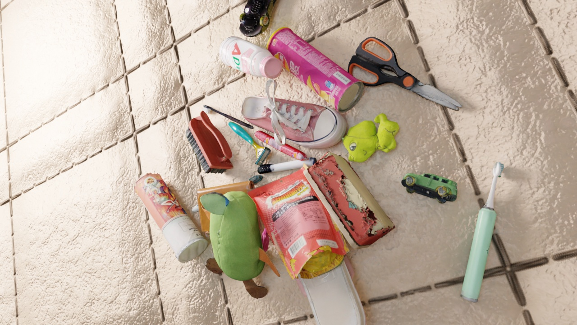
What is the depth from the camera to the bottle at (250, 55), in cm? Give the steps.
Opposite edges: (220, 46), (281, 73)
True span parallel to the image plane ≈ 13.6 cm
Span in the image = √((281 − 220)² + (73 − 46)²) = 67 px
Focal length ≈ 410 px
Distance from the camera = focal length × true span / span in the image = 410 × 13.6 / 67 = 83.2 cm
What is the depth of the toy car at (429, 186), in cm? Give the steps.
Opposite edges: (403, 178), (457, 195)
True span parallel to the image plane ≈ 9.4 cm
Span in the image = √((457 − 403)² + (195 − 178)²) = 57 px
Distance from the camera = focal length × true span / span in the image = 410 × 9.4 / 57 = 67.6 cm
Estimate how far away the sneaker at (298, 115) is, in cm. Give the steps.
Opposite edges: (246, 97), (338, 142)
True span parallel to the image plane ≈ 20.1 cm
Span in the image = √((338 − 246)² + (142 − 97)²) = 102 px
Distance from the camera = focal length × true span / span in the image = 410 × 20.1 / 102 = 80.8 cm
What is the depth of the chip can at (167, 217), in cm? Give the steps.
Opposite edges: (140, 178), (196, 257)
True span parallel to the image plane ≈ 21.8 cm
Span in the image = √((196 − 140)² + (257 − 178)²) = 97 px
Distance from the camera = focal length × true span / span in the image = 410 × 21.8 / 97 = 92.1 cm
